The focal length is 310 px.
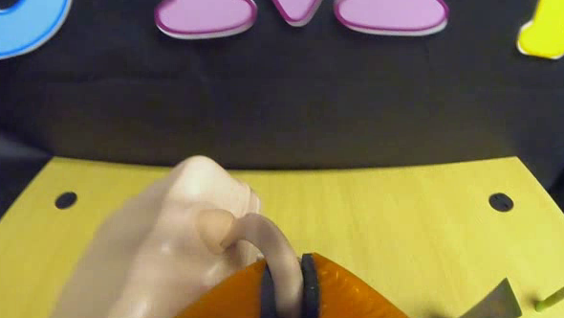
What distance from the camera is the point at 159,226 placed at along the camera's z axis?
0.147 metres

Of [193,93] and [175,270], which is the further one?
[193,93]

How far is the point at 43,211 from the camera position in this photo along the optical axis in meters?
0.466

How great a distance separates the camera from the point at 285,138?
1.537 feet

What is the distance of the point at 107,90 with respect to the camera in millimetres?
378

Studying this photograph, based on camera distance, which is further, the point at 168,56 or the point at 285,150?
the point at 285,150

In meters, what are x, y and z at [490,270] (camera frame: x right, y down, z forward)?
(0.320, 0.215, 0.372)

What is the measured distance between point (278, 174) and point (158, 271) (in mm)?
443

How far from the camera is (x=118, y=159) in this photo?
1.780 ft

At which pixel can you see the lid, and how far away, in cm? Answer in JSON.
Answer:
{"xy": [140, 271], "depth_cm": 12.3}

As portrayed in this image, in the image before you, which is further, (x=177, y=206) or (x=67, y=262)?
(x=67, y=262)

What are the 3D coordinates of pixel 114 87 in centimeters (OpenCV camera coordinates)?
(-23.8, -10.5, 37.4)

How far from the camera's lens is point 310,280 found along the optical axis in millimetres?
113

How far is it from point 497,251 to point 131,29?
657mm

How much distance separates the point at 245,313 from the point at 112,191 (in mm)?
537

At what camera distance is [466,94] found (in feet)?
1.230

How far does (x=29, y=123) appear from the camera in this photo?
44.6 cm

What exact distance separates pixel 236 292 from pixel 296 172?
46.8 cm
